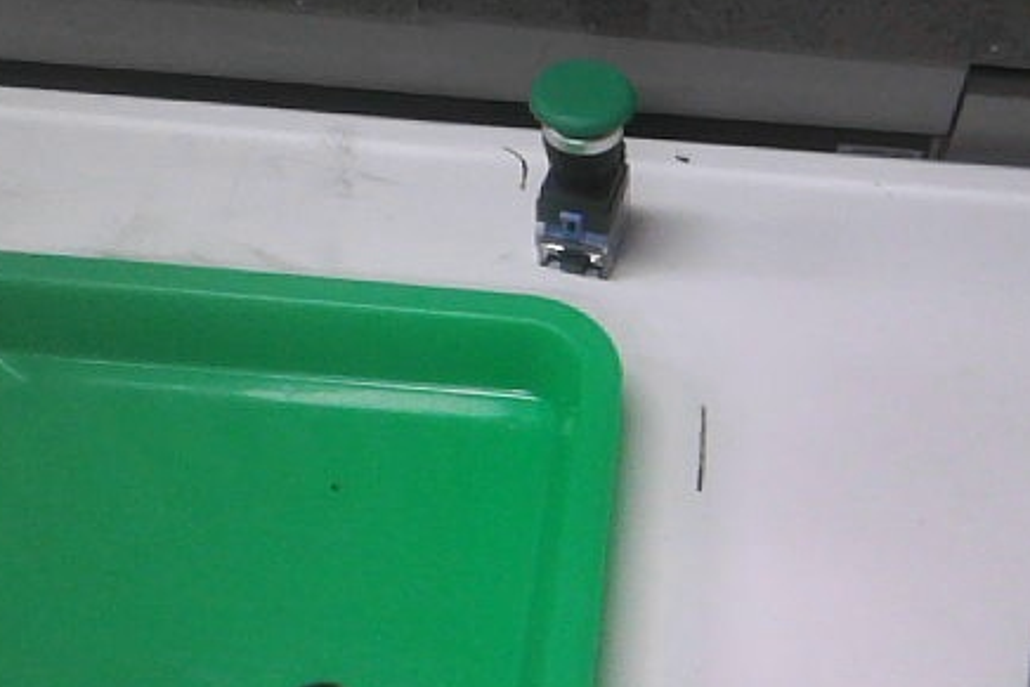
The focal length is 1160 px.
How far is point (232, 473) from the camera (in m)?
0.394
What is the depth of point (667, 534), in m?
0.393
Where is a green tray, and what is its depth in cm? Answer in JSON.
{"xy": [218, 492], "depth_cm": 38.9}
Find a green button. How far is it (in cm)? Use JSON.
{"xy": [579, 97], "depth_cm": 41.3}
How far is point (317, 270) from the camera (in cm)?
45.6
